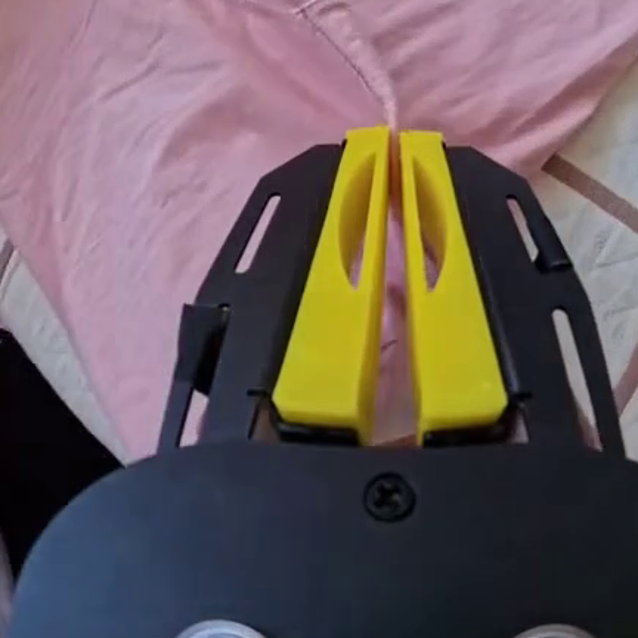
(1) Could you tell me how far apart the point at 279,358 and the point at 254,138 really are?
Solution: roughly 15.2 cm
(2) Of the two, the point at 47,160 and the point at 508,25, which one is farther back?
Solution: the point at 47,160
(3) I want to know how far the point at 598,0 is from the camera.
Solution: roughly 14.3 cm
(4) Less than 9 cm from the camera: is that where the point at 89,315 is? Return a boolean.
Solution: false
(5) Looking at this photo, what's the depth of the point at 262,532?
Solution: roughly 5.4 cm
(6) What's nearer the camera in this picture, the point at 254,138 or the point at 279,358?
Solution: the point at 279,358
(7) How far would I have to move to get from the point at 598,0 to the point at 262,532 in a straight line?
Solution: roughly 26.8 cm
